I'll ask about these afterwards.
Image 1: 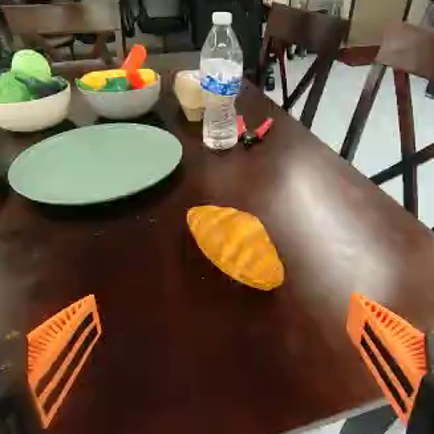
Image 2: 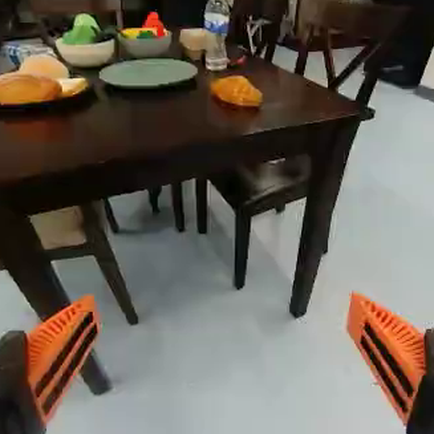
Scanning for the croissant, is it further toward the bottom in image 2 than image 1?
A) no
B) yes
A) no
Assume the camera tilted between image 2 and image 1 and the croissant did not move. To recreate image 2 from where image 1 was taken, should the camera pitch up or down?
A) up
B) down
B) down
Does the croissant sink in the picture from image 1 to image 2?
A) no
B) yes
A) no
